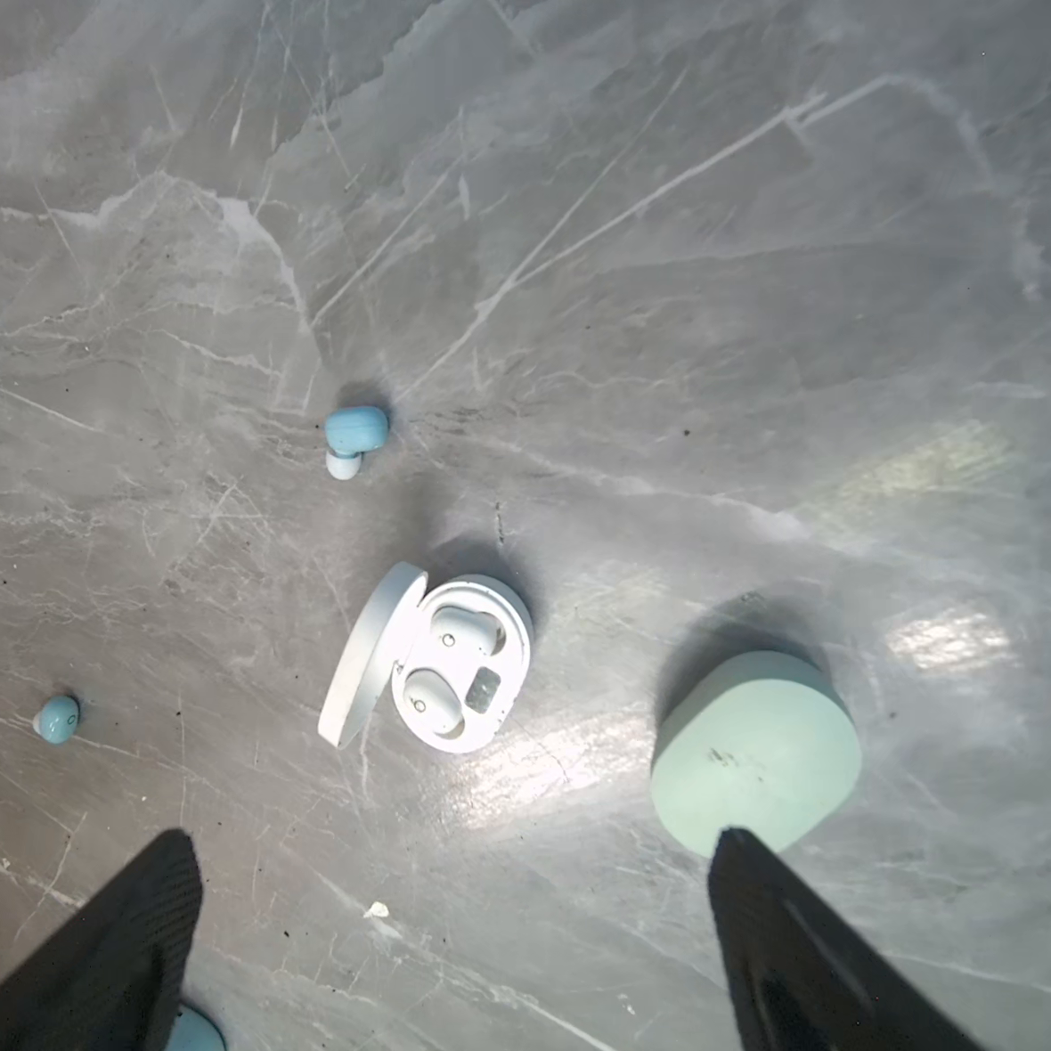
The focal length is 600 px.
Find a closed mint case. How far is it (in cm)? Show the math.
Position in the image: (756, 749)
Edge pixels: (662, 827), (835, 692)
Size in pixels = sqrt((835 - 662)^2 + (827 - 692)^2) = 219 px
Actual size ≈ 6.0 cm
Depth = focal length * actual size / size in pixels = 600 * 6.0 / 219 = 16.4 cm
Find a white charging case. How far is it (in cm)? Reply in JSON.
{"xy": [431, 662], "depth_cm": 19.4}
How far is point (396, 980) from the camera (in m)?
0.260
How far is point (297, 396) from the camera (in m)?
0.216
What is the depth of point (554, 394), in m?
0.185
